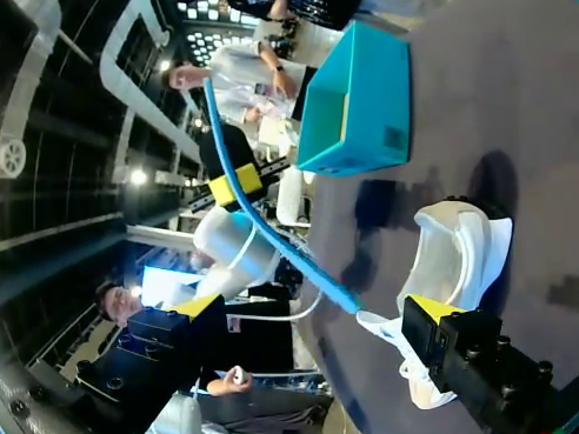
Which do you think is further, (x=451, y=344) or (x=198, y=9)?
(x=198, y=9)

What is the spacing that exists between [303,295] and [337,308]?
1.112 feet

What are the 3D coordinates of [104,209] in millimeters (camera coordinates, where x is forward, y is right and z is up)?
(4719, -4468, 117)

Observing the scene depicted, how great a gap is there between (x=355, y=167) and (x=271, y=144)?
276.8 cm

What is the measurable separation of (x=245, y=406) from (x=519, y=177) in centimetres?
279.0

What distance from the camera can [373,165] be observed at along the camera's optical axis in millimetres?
510

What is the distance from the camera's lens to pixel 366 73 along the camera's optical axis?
398 millimetres

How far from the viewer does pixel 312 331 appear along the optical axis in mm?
849

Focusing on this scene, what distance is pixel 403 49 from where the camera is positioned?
41.4cm

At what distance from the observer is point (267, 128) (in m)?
3.06

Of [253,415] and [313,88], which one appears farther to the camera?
[253,415]

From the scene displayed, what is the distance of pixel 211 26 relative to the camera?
5414 millimetres

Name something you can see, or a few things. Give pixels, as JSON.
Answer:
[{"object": "shoe", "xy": [457, 255]}, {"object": "curved insole", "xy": [264, 225]}]

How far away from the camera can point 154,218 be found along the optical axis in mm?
6426

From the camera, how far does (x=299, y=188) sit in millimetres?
1781

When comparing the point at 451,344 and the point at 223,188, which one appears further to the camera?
the point at 223,188

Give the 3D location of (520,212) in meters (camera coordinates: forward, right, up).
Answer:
(0.193, 0.265, 0.002)

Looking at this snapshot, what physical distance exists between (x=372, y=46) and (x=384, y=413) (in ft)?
2.50
